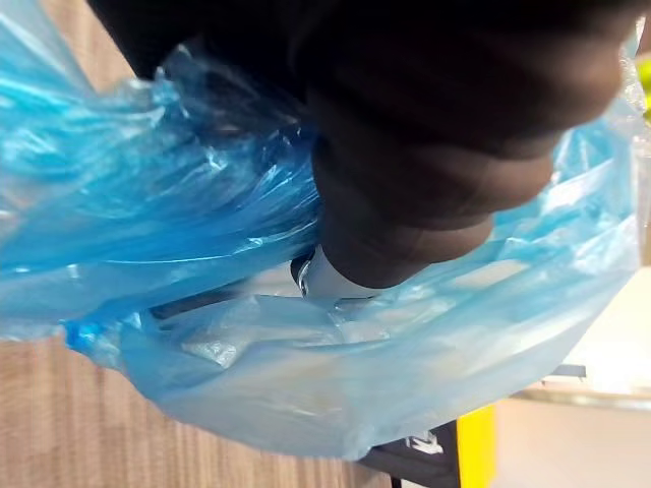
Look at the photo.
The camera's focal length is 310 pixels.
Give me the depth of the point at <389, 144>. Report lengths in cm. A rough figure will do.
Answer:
It's about 6 centimetres away.
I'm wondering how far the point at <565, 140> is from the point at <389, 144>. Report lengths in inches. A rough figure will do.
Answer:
roughly 3 inches
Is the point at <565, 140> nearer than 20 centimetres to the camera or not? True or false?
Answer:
true
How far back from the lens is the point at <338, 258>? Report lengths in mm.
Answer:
85 millimetres.
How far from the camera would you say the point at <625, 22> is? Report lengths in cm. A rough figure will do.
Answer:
Looks like 5 centimetres.
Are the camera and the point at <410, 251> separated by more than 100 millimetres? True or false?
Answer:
false
